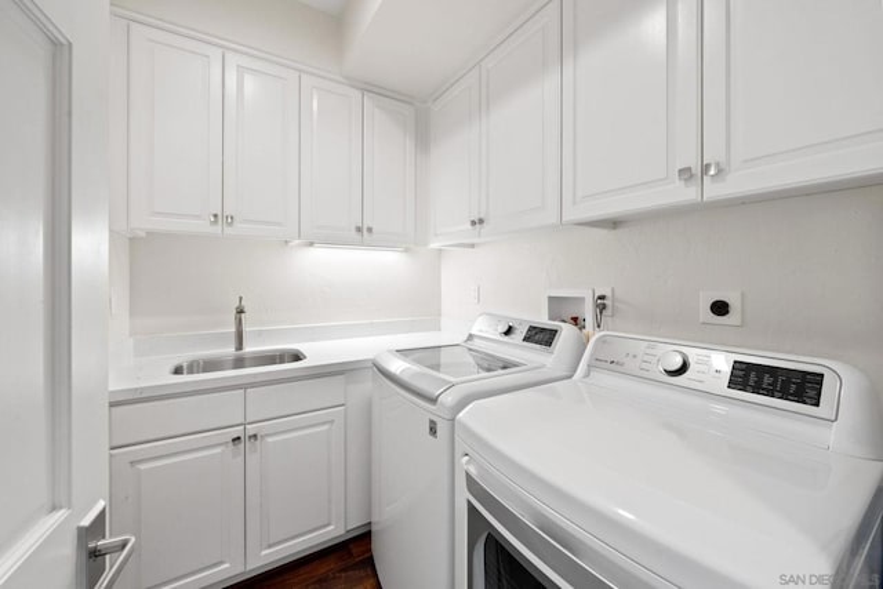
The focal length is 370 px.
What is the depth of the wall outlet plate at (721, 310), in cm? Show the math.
Edge pixels: (699, 308), (742, 308)
Actual size ≈ 14.0 cm
Size in the image = 742 - 699 = 43 px
Depth = focal length × actual size / size in the image = 370 × 14.0 / 43 = 120.5 cm
